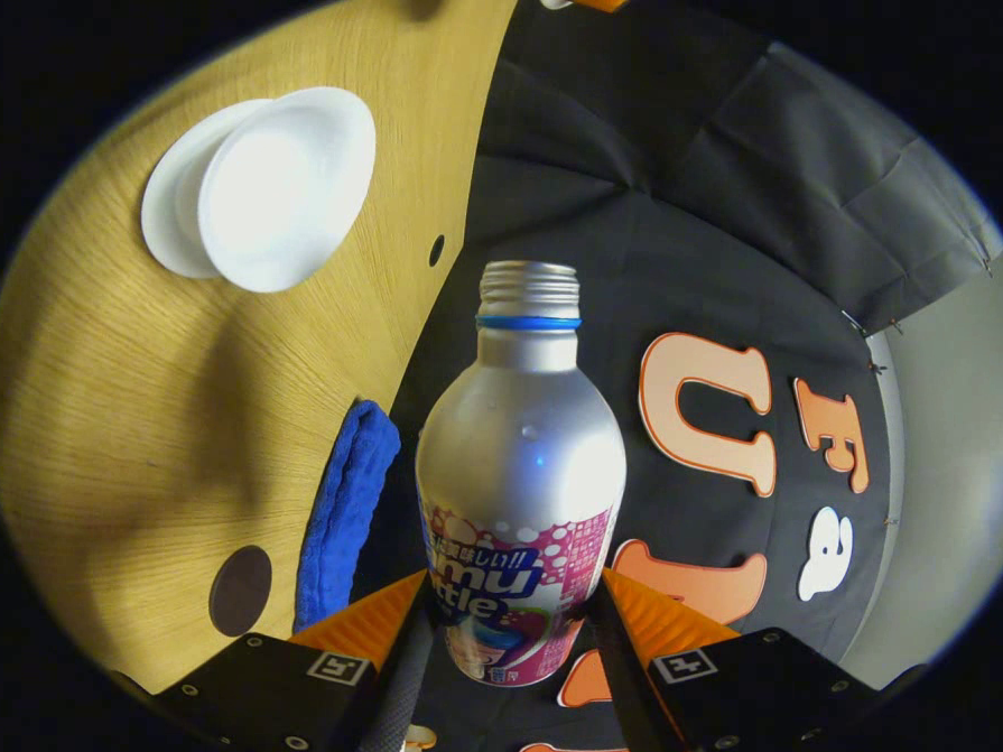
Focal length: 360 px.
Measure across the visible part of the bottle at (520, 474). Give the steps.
Actual span ~ 5.4 cm
Opposite edges: (416, 474), (624, 474)
Span in pixels = 624 - 416 = 208 px
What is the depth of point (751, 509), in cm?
45.3
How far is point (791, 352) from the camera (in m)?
0.586
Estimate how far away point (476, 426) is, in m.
0.083
